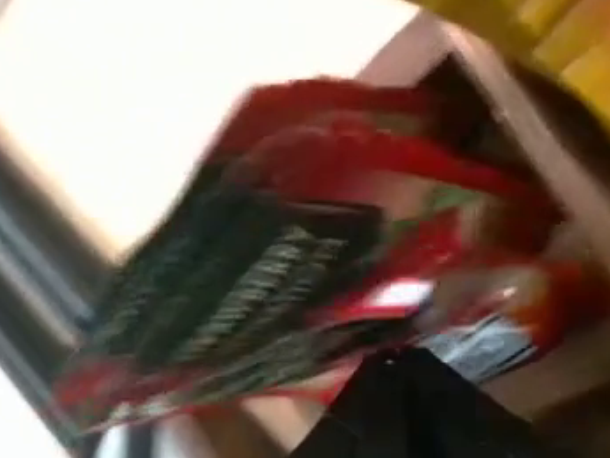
Operator: Is the spot at pixel <363, 372> further back in the scene than the spot at pixel <168, 152>?
Robot: no
Operator: The spot at pixel <255, 365> is how far from the camera (centimetres)?
Robot: 9.2
Operator: how far away is the spot at pixel <76, 214> from the spot at pixel <243, 368>
Give it in centimetres.
Robot: 15.9
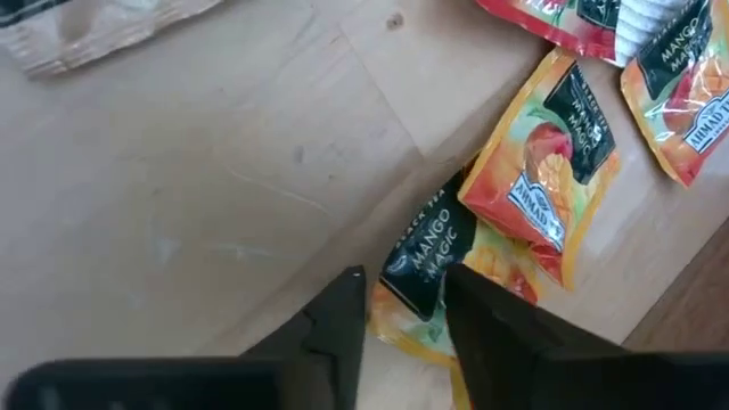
Operator: The orange-yellow sachet at pixel <432, 260> is how far from the camera (centimetres)?
Robot: 10.4
Operator: how far away is the orange-yellow sachet at pixel <432, 260> from the spot at pixel <401, 115>
Give it in centimetres.
Robot: 4.2
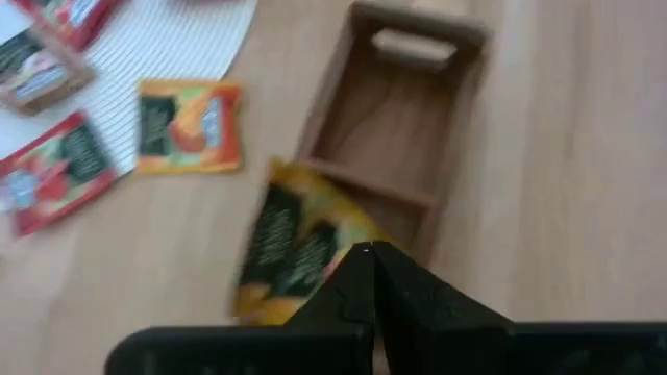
Operator: The yellow sachet at pixel <297, 245> is how far from the camera (centimetres)?
Robot: 16.2
Operator: how far away is the spot at pixel <131, 153> from the yellow sachet at pixel <297, 245>
Give it in centimetres.
Robot: 14.5
